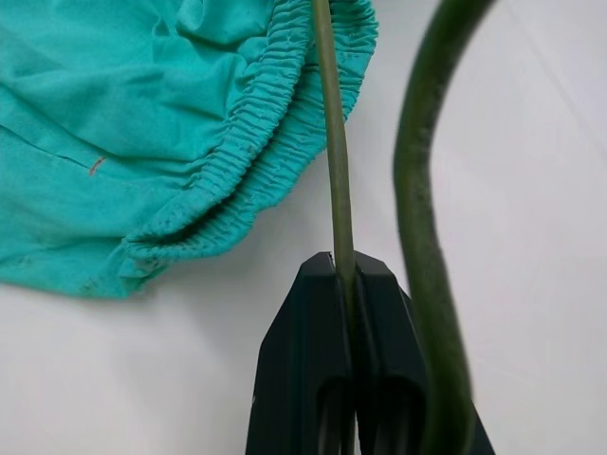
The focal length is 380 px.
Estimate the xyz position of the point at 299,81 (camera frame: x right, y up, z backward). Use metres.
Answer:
(0.000, 0.045, -0.114)

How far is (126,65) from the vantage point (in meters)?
0.12

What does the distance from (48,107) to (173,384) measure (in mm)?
102

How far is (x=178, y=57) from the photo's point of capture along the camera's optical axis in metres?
0.13

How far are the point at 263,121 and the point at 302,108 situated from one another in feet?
0.04

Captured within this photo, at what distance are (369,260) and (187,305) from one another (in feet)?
0.26

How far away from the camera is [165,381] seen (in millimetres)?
133

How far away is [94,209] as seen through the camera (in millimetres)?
123

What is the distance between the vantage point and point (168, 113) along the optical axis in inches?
4.66

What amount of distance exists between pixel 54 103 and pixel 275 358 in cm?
10.9

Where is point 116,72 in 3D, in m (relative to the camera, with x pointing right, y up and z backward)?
(-0.058, 0.049, -0.117)

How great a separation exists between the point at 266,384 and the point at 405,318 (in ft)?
0.09

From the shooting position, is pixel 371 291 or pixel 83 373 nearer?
pixel 371 291

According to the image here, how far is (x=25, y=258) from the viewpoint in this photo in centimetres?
12.4

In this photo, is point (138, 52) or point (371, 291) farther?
point (138, 52)

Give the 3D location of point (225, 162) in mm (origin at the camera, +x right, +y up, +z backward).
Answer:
(-21, 19, -109)

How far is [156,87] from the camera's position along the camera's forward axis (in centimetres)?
11.8

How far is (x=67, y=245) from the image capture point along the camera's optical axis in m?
0.12

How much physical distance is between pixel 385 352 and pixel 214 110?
9.1cm

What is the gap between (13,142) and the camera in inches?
5.01

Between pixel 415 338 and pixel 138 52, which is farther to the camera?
pixel 138 52
